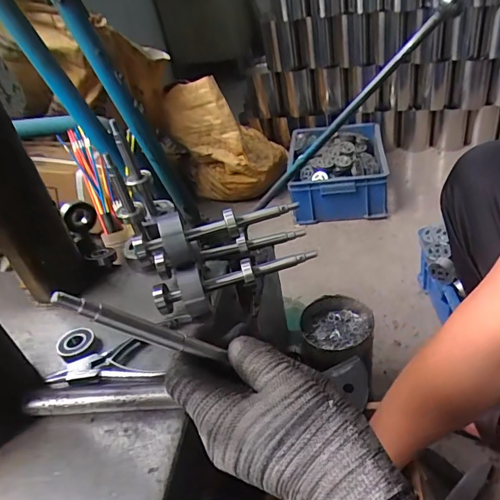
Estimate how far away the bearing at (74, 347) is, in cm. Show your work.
Opposite edges: (57, 353), (95, 333)
Physical span: about 4.1 cm
Apparent span = sqrt((95 - 57)^2 + (353 - 333)^2) = 43 px
Focal length: about 440 px
Depth = focal length * physical span / apparent span = 440 * 4.1 / 43 = 42.0 cm
